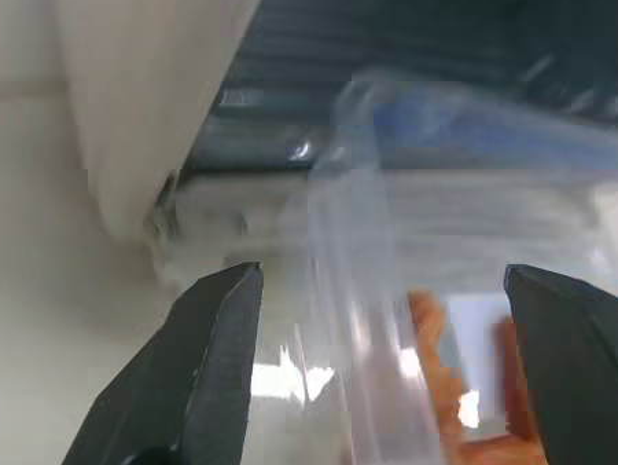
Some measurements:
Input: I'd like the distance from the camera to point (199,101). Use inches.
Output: Roughly 4.6 inches.
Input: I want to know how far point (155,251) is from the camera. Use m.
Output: 0.173 metres.
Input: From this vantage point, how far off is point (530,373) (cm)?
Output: Maybe 8.7 centimetres.
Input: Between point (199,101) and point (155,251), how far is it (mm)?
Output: ~70 millimetres
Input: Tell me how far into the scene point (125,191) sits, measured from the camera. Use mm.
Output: Maybe 158 millimetres.
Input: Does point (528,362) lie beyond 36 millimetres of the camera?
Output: yep
